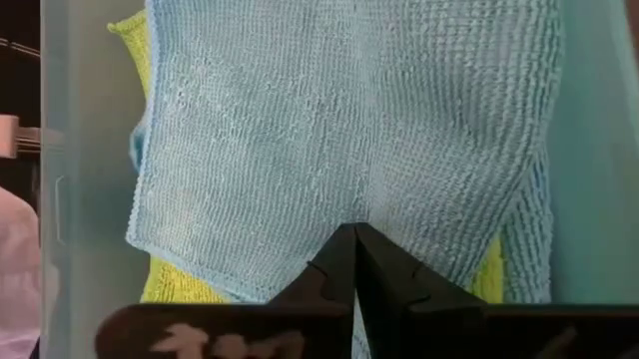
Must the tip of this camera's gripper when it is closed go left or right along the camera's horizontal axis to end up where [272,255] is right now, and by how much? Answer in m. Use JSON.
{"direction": "left", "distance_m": 0.028}

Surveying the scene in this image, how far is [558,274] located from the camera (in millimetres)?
98

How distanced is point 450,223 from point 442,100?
0.113 feet

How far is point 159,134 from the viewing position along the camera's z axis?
131 millimetres

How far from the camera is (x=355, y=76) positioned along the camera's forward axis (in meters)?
0.10

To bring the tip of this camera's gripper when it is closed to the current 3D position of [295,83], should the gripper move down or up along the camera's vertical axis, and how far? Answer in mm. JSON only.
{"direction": "up", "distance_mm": 53}

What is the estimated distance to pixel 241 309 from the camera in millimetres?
35

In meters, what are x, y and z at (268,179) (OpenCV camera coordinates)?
(-0.019, -0.001, 0.117)

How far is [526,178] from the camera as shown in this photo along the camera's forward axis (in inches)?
3.31

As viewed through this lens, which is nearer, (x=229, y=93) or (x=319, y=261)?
(x=319, y=261)

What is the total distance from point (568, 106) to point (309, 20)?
8.6 cm

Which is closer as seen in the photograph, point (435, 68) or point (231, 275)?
point (435, 68)

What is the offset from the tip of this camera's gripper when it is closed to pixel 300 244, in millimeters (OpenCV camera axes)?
(-18, 4, 5)

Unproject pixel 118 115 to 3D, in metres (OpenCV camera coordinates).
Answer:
(-0.102, -0.033, 0.161)

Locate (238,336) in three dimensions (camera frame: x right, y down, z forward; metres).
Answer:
(-0.009, 0.017, 0.035)

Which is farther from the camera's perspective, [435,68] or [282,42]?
[282,42]

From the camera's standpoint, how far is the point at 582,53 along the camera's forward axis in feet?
0.31

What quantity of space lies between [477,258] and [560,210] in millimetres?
34

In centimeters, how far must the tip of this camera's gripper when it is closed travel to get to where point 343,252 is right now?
2.9

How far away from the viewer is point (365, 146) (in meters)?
0.11

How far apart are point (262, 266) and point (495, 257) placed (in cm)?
7.6

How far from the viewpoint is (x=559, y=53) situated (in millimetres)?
78

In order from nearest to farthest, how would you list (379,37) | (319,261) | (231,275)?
(319,261)
(379,37)
(231,275)

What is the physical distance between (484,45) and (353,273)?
2.60 inches

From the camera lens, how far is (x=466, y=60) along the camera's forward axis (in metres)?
0.08

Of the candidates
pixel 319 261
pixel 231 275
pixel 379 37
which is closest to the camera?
pixel 319 261
